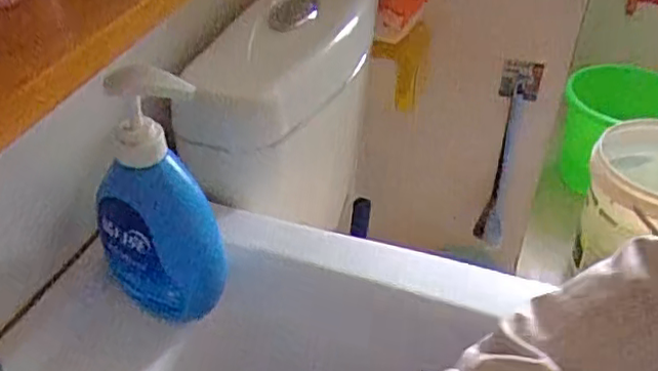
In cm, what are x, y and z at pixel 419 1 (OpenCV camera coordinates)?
(14.4, -29.3, 103.0)

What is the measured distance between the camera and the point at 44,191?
48.4 centimetres

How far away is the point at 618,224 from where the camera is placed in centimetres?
147.3

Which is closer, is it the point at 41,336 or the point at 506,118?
the point at 41,336

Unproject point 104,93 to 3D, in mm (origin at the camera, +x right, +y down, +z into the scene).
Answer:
(-148, -60, 425)

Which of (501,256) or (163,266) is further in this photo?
(501,256)

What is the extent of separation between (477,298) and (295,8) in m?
0.351

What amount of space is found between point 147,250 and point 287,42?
0.355 meters

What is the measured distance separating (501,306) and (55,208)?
0.381m

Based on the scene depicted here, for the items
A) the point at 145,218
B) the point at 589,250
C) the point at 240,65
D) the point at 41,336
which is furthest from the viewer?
the point at 589,250

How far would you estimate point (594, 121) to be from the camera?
1.829 meters

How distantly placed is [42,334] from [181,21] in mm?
402

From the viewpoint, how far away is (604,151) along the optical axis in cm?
158.6

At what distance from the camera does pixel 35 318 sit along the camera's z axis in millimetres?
592

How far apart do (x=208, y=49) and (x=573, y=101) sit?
1.171 metres

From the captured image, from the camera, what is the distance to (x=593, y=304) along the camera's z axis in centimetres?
33.2

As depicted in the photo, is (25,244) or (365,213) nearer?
(25,244)

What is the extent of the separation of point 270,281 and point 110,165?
0.189m

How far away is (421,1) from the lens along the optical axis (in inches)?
40.38

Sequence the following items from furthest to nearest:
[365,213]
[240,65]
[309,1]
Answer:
1. [365,213]
2. [240,65]
3. [309,1]

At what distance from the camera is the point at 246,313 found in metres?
0.623

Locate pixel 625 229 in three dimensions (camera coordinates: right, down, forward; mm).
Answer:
(671, 98, 1464)

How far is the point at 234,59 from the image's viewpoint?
81.7 centimetres
